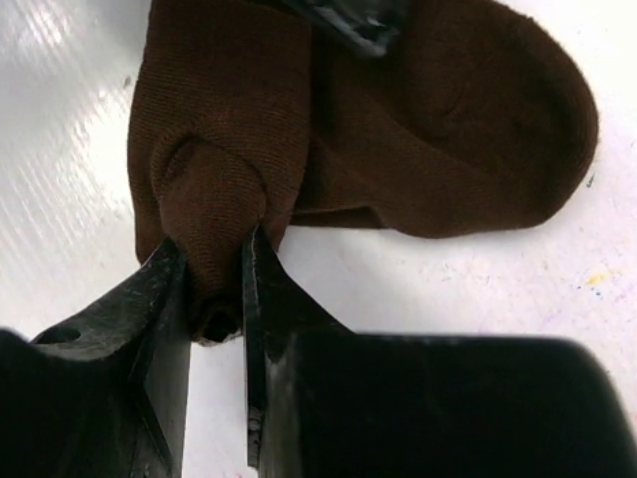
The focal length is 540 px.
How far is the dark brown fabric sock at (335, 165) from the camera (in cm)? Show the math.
Physical size ≈ 12.9 cm
Endpoints: (128, 163), (586, 168)
Size in pixels = √((586 − 128)² + (168 − 163)²) = 458 px
Depth = focal length × physical size ÷ size in pixels = 540 × 12.9 ÷ 458 = 15.2 cm
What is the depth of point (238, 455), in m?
0.18
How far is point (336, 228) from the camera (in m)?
0.18
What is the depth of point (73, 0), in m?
0.18
